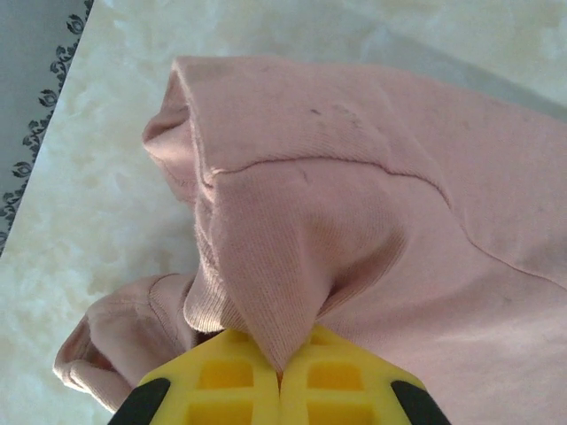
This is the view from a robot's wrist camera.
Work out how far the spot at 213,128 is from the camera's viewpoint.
8.7 cm

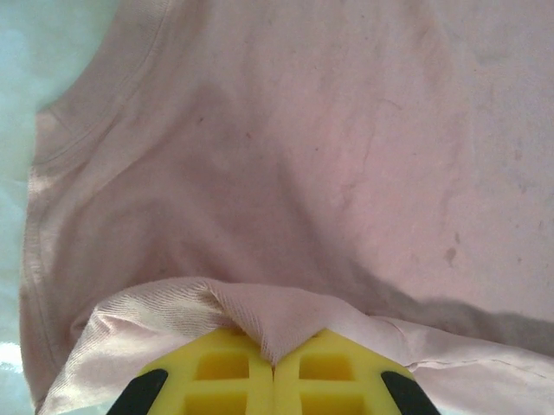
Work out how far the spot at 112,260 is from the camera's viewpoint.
19.6 cm

